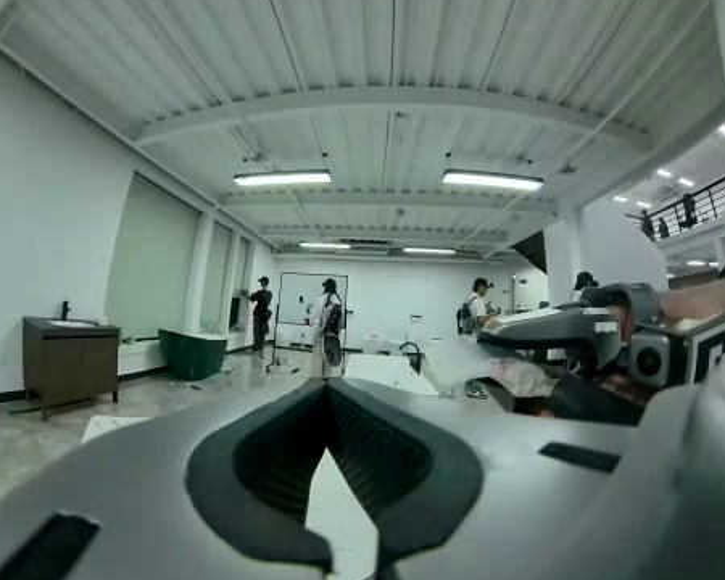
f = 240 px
From where the picture was taken, the point at column 303, row 171 is about eight feet away.
Of the two, the point at column 165, row 166 and the point at column 427, row 50, the one nearest the camera is the point at column 427, row 50.
The point at column 102, row 227 sits six feet from the camera.
The point at column 244, row 147 lies at roughly eight feet from the camera.
